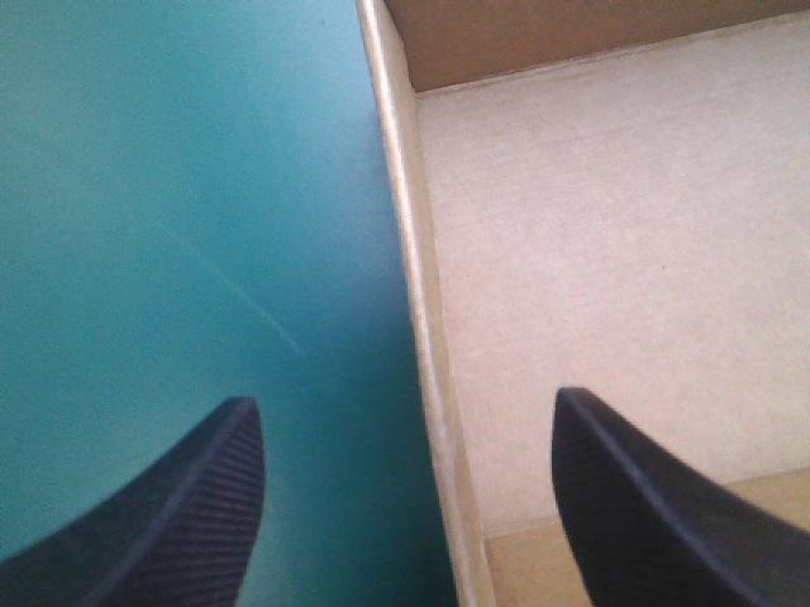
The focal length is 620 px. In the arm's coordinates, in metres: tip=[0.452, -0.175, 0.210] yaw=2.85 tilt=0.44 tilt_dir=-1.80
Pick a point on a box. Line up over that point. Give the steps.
Box: pixel (600, 158)
Spot straight below the gripper: (414, 375)
Error right in the picture ≈ 0.075 m
Error up in the picture ≈ 0.082 m
Picture right, in the arm's axes = (cos(yaw), sin(yaw)) = (cos(2.85), sin(2.85)) = (-0.958, 0.287)
Picture up, in the arm's axes = (-sin(yaw), cos(yaw)) = (-0.287, -0.958)
Move = error right × picture right + error up × picture up = 0.075 × (-0.958, 0.287) + 0.082 × (-0.287, -0.958) = (-0.095, -0.057) m
Target = tip + move = (0.452, -0.175) + (-0.095, -0.057) = (0.357, -0.232) m
Distance to move = √((-0.095)² + (-0.057)²) = 0.111 m
Lined up before moving (within 0.02 m)? 0.111 ≥ 0.02, so no
